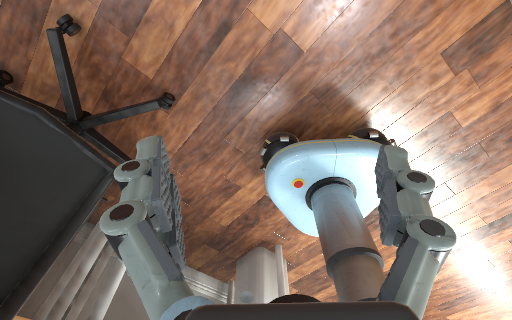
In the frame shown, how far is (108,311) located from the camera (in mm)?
1273

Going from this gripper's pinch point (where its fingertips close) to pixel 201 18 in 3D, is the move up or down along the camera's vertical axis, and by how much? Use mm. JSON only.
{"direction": "up", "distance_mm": 487}

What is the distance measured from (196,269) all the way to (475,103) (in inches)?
71.18

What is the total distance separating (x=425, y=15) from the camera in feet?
2.764

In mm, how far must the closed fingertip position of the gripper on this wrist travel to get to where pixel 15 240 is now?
631

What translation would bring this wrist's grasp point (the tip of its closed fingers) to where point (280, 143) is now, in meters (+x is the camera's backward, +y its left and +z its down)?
(-0.833, -0.087, -0.067)

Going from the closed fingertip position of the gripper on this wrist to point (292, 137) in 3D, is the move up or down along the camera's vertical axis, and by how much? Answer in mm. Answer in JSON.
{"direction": "up", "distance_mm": 93}

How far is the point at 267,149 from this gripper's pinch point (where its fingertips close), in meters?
0.850

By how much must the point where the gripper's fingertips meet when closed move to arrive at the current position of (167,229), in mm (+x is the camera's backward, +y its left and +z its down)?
(45, 45, 26)

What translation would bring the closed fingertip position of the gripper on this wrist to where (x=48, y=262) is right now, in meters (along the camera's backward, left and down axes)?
(-0.373, 0.443, 0.212)

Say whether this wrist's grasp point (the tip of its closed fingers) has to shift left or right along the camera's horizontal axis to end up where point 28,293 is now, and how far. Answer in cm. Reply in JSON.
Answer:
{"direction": "left", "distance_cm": 44.0}

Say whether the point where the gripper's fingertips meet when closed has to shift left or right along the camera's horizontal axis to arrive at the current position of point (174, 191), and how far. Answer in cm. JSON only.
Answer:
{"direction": "left", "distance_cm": 5.5}

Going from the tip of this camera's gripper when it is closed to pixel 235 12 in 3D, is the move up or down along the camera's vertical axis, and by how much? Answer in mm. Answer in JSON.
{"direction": "up", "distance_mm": 501}

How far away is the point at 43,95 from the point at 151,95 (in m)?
0.443

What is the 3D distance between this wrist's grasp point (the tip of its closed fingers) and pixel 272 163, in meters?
0.777

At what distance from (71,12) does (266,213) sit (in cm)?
120.0

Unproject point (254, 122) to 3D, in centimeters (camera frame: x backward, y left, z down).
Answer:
(-108.0, 0.7, -16.3)

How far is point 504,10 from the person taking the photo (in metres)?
0.833

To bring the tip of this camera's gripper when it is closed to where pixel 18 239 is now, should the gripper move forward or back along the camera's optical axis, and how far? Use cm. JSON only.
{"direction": "forward", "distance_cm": 36.0}

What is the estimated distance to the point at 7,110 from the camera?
0.557 m
